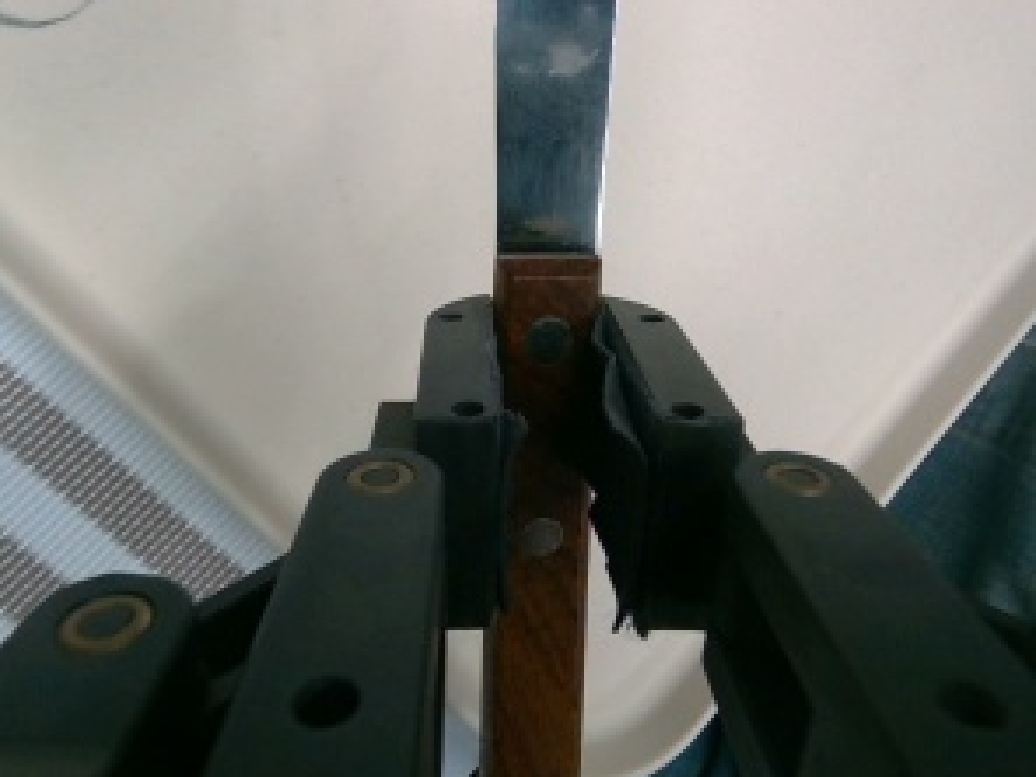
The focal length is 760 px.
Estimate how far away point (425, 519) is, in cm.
7.0
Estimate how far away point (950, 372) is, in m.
0.21
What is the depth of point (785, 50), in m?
0.19
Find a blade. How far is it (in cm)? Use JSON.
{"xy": [554, 29], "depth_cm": 8.8}
